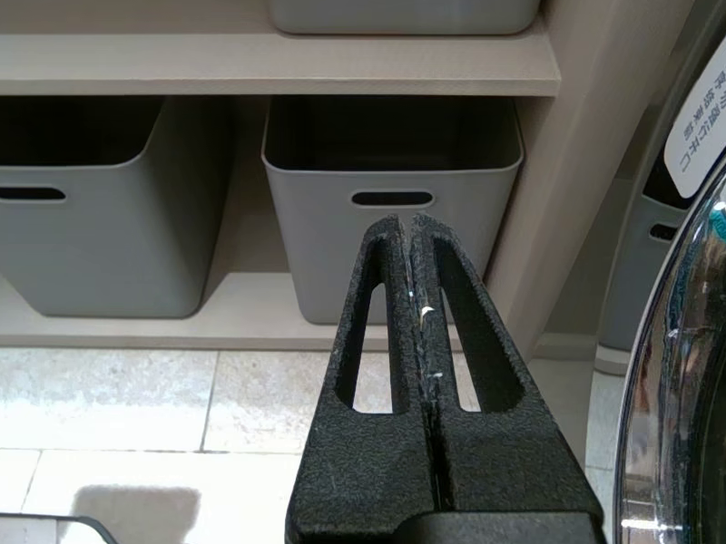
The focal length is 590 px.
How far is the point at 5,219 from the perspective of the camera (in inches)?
24.94

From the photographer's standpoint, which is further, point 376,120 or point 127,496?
point 376,120

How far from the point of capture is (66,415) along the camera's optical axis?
30.56 inches

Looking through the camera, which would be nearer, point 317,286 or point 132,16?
point 132,16

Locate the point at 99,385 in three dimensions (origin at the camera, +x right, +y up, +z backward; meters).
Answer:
(-0.360, -0.155, -0.802)

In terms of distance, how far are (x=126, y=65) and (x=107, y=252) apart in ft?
0.87

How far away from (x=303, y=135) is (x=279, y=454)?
1.365 feet

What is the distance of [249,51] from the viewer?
1.629 ft

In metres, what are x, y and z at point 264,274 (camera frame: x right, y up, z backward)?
(-0.146, -0.003, -0.867)

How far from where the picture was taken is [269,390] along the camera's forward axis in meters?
0.80

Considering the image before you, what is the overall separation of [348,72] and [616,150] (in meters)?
0.22

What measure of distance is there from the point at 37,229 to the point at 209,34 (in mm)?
307

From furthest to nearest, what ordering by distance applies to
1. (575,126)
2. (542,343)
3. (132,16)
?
(542,343) → (132,16) → (575,126)

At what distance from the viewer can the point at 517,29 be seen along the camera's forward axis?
489 millimetres

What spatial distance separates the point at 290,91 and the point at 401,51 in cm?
10.0

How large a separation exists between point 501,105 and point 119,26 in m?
0.40

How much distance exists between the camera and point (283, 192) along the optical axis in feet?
1.94

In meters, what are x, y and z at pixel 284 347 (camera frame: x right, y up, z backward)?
(-0.110, -0.105, -0.825)

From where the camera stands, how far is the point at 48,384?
2.629ft

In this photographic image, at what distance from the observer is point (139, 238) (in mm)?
657

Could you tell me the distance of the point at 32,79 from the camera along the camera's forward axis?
0.47 metres

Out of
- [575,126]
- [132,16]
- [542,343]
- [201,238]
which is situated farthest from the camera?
[201,238]

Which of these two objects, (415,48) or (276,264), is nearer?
(415,48)
